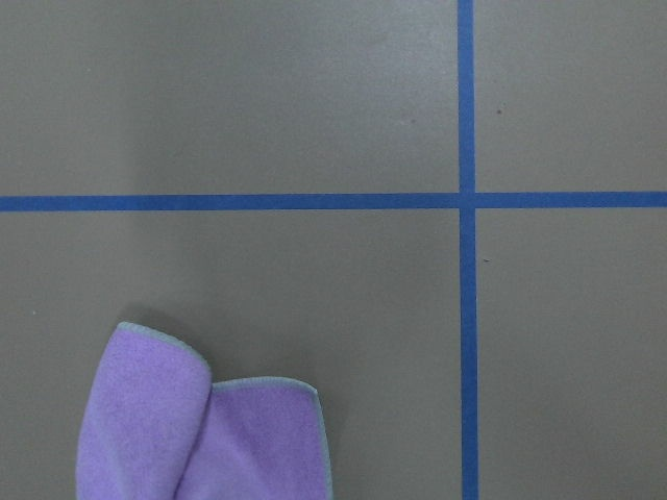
1. What's the camera's distance to the surface at (x=404, y=478), in meters? Digits only.
0.299
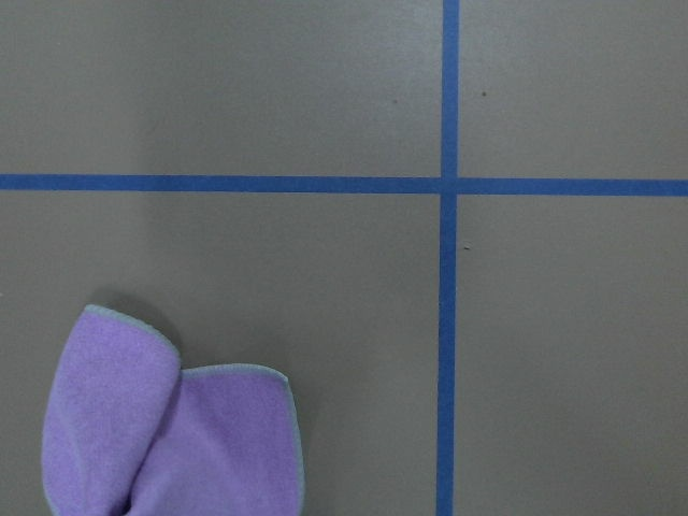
2. What's the camera's distance to the surface at (x=176, y=255), in meters? Digits only.
0.310
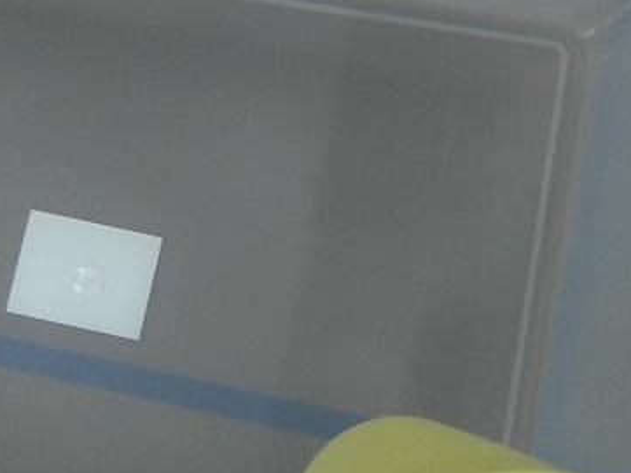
3. What's the camera's distance to the surface at (x=212, y=130), in meters? Digits only.
0.269
